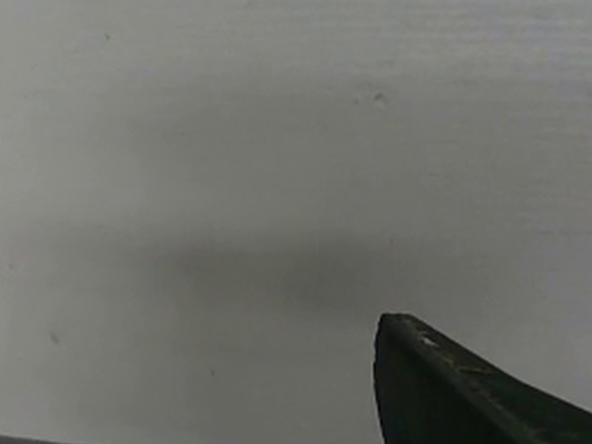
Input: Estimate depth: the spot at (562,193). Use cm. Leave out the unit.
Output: 25.1
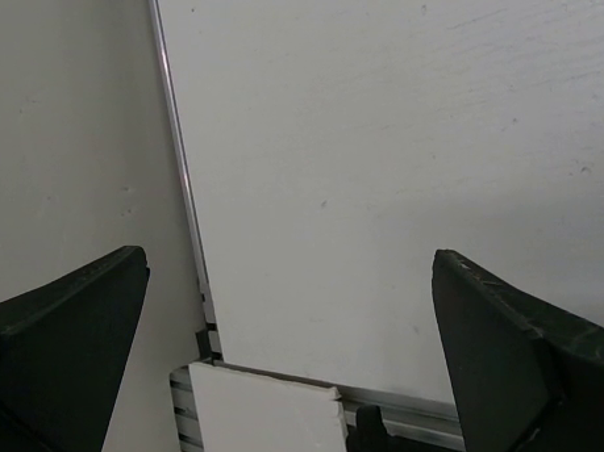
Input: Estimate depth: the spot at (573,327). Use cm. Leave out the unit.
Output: 8.9
